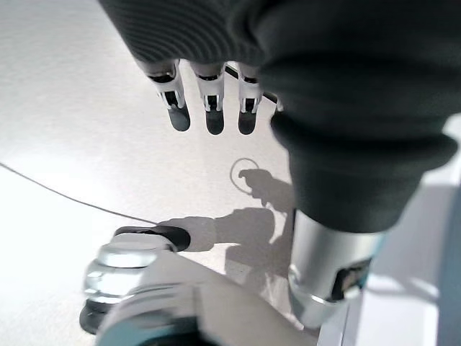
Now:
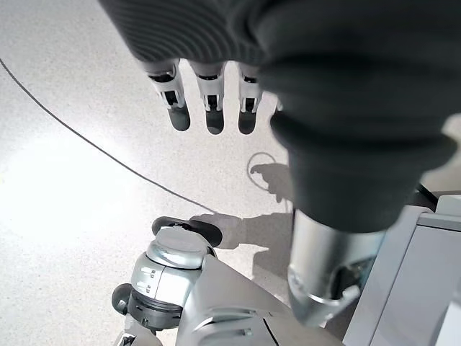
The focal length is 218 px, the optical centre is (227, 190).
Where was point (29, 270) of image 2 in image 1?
out of view
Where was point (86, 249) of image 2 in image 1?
[41, 275]
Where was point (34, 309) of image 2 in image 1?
out of view
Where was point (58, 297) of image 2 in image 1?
[18, 332]
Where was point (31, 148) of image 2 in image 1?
out of view
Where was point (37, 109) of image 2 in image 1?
out of view
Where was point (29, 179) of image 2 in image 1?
out of view
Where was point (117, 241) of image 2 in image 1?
[75, 261]
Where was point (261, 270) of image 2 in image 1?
[235, 262]
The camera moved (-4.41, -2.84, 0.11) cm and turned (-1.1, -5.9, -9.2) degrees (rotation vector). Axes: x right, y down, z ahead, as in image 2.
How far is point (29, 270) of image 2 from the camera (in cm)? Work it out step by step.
In image 1: out of view, so can't triangulate
Depth by eye: about 52.1 cm
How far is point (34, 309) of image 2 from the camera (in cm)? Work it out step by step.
In image 1: out of view, so can't triangulate
Depth by eye: about 51.8 cm
